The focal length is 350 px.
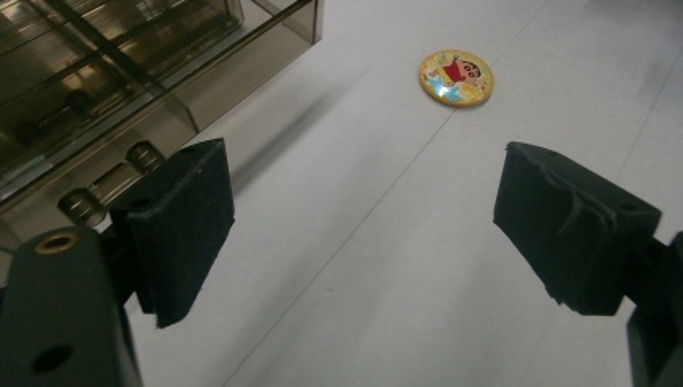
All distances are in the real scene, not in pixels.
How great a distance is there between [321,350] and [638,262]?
0.366ft

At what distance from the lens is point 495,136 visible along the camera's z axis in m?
0.20

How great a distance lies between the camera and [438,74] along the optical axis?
0.21 m

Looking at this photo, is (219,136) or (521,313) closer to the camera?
(521,313)

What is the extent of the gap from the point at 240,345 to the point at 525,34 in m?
0.26

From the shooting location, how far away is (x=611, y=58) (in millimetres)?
231

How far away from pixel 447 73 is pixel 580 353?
0.16m

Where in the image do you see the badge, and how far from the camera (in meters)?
(456, 76), 0.205 meters

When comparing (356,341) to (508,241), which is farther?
(508,241)

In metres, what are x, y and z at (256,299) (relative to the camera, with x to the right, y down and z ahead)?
(-0.036, 0.045, 0.149)

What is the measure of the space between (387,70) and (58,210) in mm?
176

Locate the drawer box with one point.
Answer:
[121,71]

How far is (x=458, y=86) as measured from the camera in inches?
7.96

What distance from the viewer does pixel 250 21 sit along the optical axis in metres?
0.22

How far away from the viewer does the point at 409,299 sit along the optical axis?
0.15 metres

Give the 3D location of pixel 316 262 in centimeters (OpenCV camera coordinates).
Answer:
(-1.1, 3.1, 15.7)

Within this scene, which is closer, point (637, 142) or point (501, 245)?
point (501, 245)

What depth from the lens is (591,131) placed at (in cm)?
20.2

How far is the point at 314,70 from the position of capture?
20.9 centimetres
